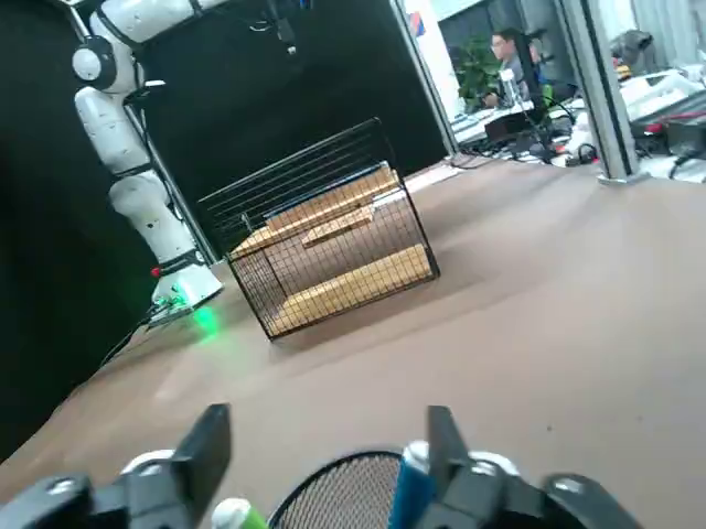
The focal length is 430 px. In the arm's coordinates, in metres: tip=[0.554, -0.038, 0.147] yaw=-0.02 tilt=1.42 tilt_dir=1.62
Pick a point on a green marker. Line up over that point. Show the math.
Green marker: at (234, 513)
Where the gripper would land: (384, 514)
Offset right in the picture ≈ -0.063 m
Offset up in the picture ≈ 0.012 m
Picture right, in the arm's axes = (cos(yaw), sin(yaw)) = (cos(-0.02), sin(-0.02)) = (1.000, -0.020)
Picture up, in the arm's axes = (-sin(yaw), cos(yaw)) = (0.020, 1.000)
Move = offset right · picture right + offset up · picture up = -0.063 · (1.000, -0.020) + 0.012 · (0.020, 1.000) = (-0.063, 0.013) m
Goal = tip + move = (0.554, -0.038) + (-0.063, 0.013) = (0.491, -0.025) m
Distance to move = √((-0.063)² + 0.013²) = 0.064 m
Lined up before the move (within 0.02 m)? 0.064 ≥ 0.02, so no
